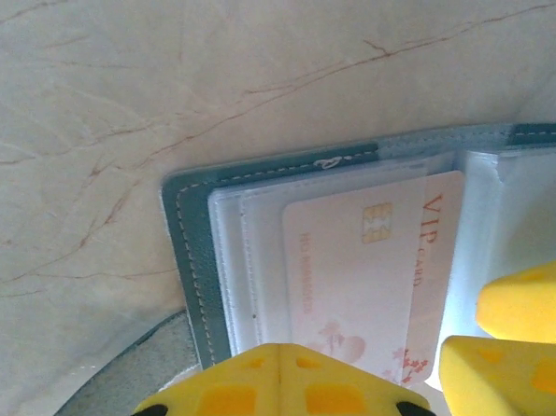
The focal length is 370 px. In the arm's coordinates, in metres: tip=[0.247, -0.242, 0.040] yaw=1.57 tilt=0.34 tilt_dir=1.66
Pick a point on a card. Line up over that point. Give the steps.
Card: at (366, 276)
Where the gripper would land: (262, 327)
Error right in the image ≈ 0.031 m
Error up in the image ≈ 0.012 m
Image right, in the arm's axes = (cos(yaw), sin(yaw)) = (cos(1.57), sin(1.57)) = (0.001, 1.000)
Image up, in the arm's axes = (-sin(yaw), cos(yaw)) = (-1.000, 0.001)
Move = error right × image right + error up × image up = 0.031 × (0.001, 1.000) + 0.012 × (-1.000, 0.001) = (-0.012, 0.031) m
Target = tip + move = (0.247, -0.242) + (-0.012, 0.031) = (0.235, -0.211) m
Length of the move = √((-0.012)² + 0.031²) = 0.033 m
Lined up already (within 0.02 m)? 0.033 ≥ 0.02, so no
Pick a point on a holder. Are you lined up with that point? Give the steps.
Holder: at (184, 244)
Where the gripper would land: (262, 327)
Error right in the image ≈ -0.019 m
Error up in the image ≈ 0.027 m
Image right, in the arm's axes = (cos(yaw), sin(yaw)) = (cos(1.57), sin(1.57)) = (0.001, 1.000)
Image up, in the arm's axes = (-sin(yaw), cos(yaw)) = (-1.000, 0.001)
Move = error right × image right + error up × image up = -0.019 × (0.001, 1.000) + 0.027 × (-1.000, 0.001) = (-0.027, -0.019) m
Target = tip + move = (0.247, -0.242) + (-0.027, -0.019) = (0.220, -0.261) m
Length of the move = √((-0.027)² + (-0.019)²) = 0.033 m
Lined up (within 0.02 m)? 0.033 ≥ 0.02, so no
